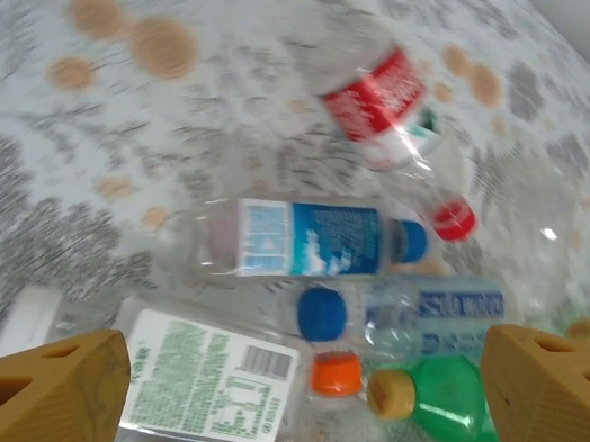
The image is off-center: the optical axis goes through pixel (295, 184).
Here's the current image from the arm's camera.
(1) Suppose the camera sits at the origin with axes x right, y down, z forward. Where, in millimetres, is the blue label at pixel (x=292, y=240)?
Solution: [-2, 30, 237]
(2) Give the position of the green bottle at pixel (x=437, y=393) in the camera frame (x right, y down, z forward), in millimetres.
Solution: [94, 139, 292]
